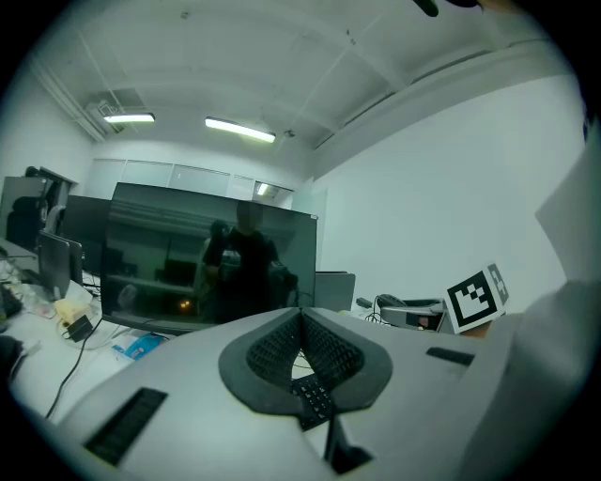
the surface at (362,282) depth from viewpoint (m)	1.68
depth of the surface at (270,188) (m)	3.44
the surface at (339,151) / the surface at (297,371) distance (m)	3.51
the surface at (408,192) behind the surface at (297,371) (depth) (m)	0.97
Euclidean distance the surface at (320,304) to the surface at (213,137) (m)	3.96
the surface at (320,304) depth value (m)	0.55
3D distance between the surface at (270,188) and the surface at (408,192) (m)	2.99
the surface at (213,137) camera distance (m)	2.59
